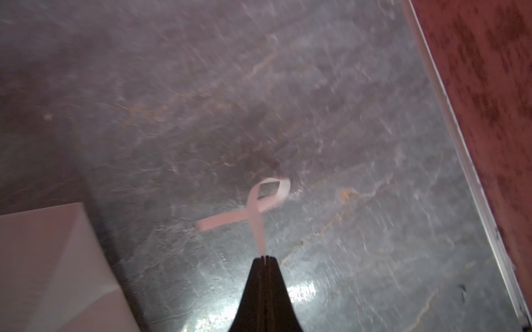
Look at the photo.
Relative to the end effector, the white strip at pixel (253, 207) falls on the left.
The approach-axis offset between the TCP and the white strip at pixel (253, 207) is 10.1 centimeters.
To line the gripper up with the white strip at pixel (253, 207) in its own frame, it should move 1.2 centimeters to the left and 4.5 centimeters down.
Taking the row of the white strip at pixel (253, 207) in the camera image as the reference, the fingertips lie below it.
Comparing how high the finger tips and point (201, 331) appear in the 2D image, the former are higher.
